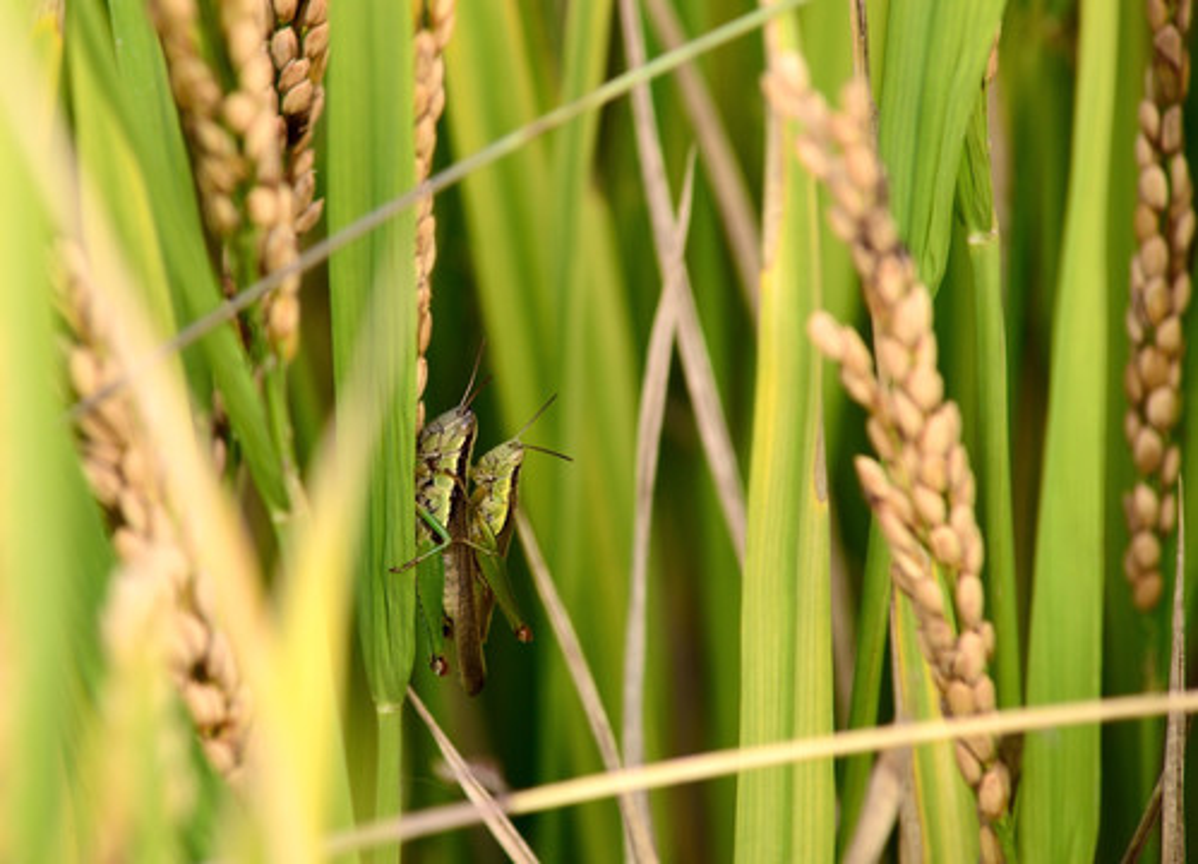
wondering how long the green grasshopper at <442, 500> is
Use mm. -> 39
How far from the camera would you say the green grasshopper at <442, 500> is? Use mm. -> 222
